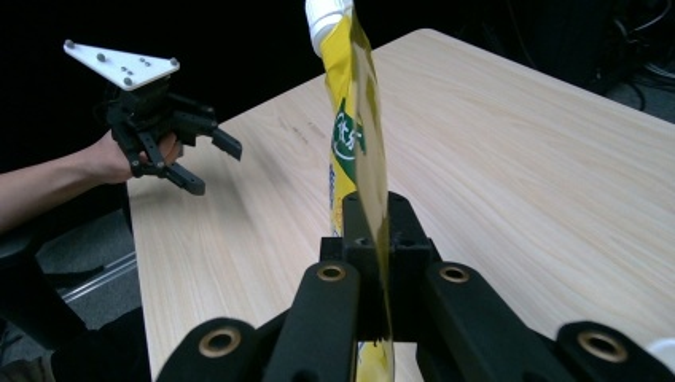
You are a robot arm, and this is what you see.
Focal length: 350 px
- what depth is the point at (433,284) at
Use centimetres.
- 6.6 cm
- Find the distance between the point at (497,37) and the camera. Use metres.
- 1.407 m
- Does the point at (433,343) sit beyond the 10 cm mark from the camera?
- no
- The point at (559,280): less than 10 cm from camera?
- no
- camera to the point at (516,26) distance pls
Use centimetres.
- 133.8 cm
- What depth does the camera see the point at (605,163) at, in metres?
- 0.367 m
